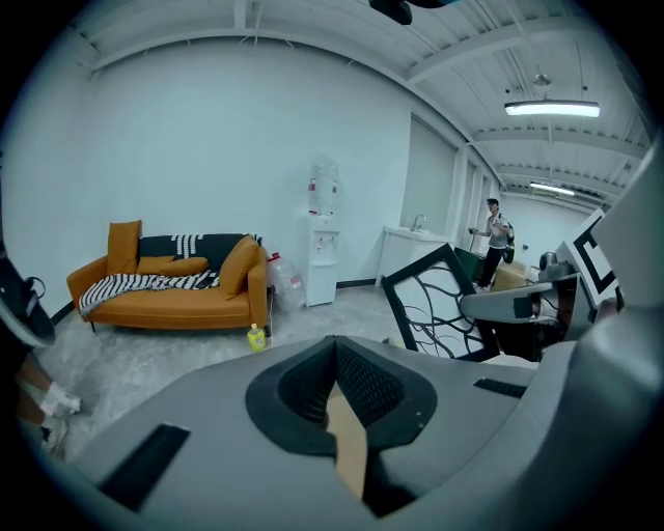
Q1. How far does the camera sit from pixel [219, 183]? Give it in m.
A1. about 1.103 m

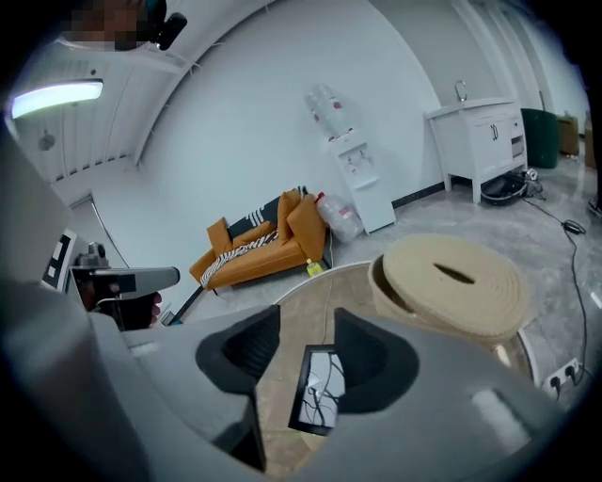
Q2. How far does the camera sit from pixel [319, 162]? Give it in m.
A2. about 1.335 m

